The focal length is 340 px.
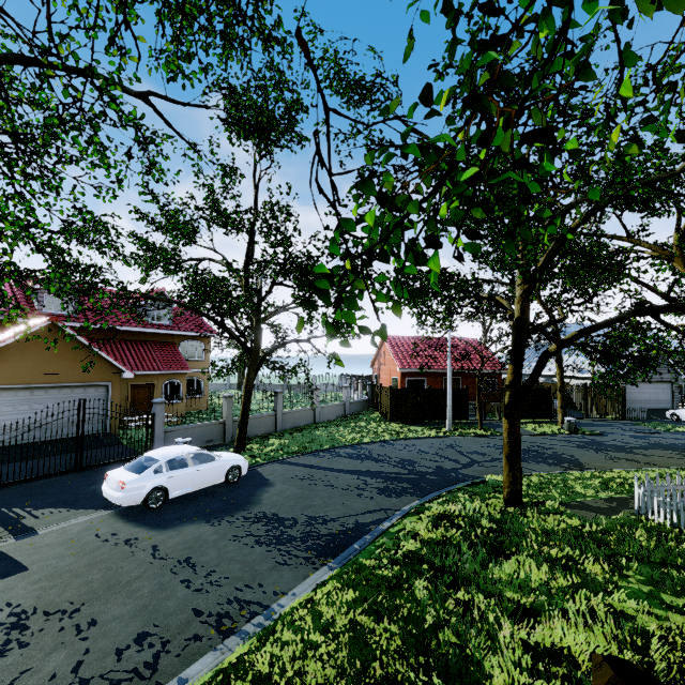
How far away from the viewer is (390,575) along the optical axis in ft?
23.8

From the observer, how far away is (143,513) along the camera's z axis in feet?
32.6

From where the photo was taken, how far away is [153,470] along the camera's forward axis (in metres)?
10.3

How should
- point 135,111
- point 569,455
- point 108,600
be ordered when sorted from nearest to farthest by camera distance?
point 108,600, point 135,111, point 569,455

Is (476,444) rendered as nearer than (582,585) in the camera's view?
No

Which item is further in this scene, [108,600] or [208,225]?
[208,225]

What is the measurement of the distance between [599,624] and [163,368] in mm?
24616

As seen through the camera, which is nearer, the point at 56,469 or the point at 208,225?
the point at 56,469

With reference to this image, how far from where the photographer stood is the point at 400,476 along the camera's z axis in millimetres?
13461

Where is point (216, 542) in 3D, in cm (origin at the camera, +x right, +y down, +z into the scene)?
(-309, 490, 841)

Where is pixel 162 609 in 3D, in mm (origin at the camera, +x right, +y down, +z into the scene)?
(-3231, 4785, 6137)

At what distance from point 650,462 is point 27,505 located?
2442 cm

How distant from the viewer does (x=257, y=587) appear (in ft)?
22.3

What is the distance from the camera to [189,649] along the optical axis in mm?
5328

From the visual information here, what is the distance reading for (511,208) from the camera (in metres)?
6.28

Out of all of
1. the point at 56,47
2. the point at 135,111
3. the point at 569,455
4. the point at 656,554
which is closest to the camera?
the point at 56,47

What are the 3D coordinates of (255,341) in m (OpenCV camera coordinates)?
(-4.30, -0.03, 16.88)

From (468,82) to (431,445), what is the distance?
18.5 m

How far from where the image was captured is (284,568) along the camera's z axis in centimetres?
740

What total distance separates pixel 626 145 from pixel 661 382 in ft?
126

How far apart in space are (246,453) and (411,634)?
11.6m

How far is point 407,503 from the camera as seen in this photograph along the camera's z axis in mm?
10984

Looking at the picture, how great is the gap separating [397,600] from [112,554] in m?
6.42
